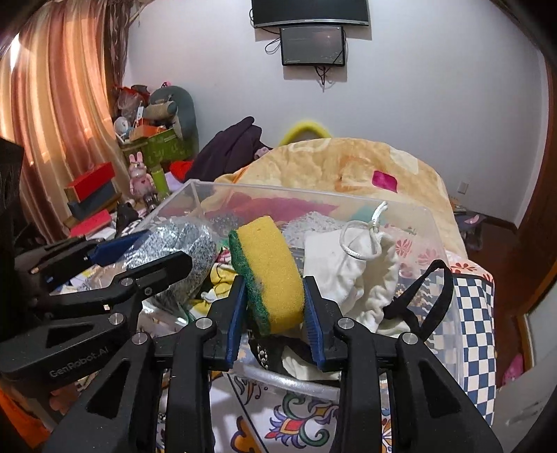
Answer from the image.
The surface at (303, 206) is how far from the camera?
20.1 cm

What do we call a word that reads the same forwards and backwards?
It is called a palindrome.

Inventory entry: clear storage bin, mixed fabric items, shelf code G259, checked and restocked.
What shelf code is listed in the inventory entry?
Shelf code G259

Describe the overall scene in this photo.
A black gripper holds a yellow and green item above a clear bin filled with assorted cloth and soft items. The bin rests on a surface with a colourful pattern. Behind it are a pale wall with a dark screen, a curtain on the left and a pile of household things.

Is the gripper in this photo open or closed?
The gripper is closed around an object.

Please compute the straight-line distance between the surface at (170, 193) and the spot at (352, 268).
104.3 cm

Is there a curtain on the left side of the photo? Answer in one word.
Yes

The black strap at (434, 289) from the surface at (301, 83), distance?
142.2 cm

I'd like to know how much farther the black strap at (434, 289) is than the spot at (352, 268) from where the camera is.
6.2 cm

